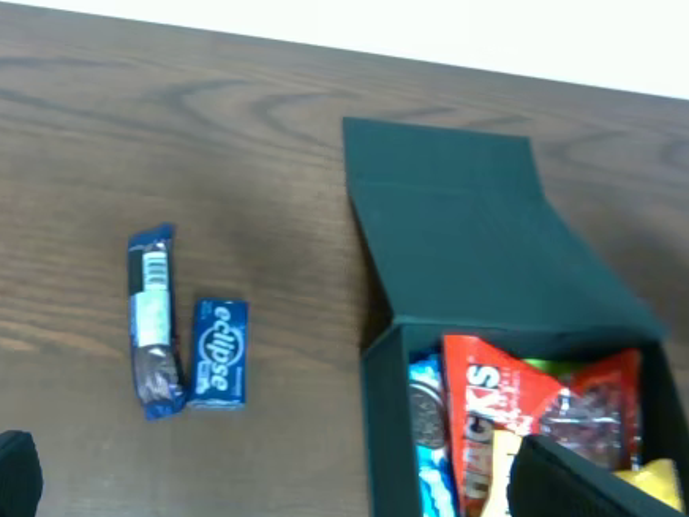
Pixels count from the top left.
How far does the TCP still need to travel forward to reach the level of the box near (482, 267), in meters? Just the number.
0.284

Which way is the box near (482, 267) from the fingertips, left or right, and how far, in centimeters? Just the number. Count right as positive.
16.2

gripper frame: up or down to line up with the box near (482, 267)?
down

